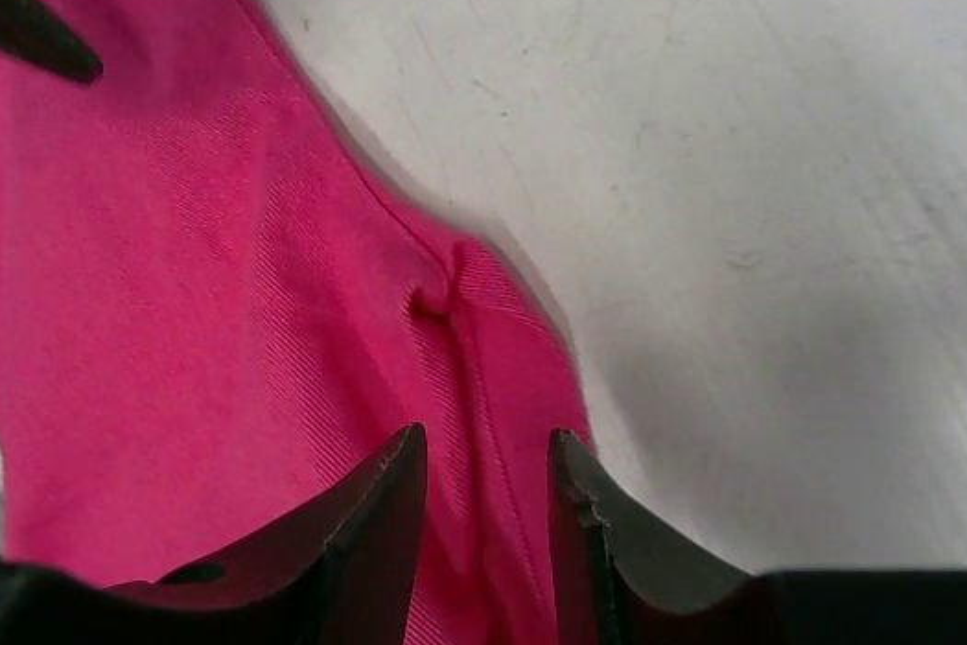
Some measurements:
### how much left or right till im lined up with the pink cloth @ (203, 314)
Left by 107 millimetres.

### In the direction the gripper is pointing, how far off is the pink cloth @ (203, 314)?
95 millimetres.

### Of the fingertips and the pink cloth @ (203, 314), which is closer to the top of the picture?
The pink cloth @ (203, 314).

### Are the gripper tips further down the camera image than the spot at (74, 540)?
No.

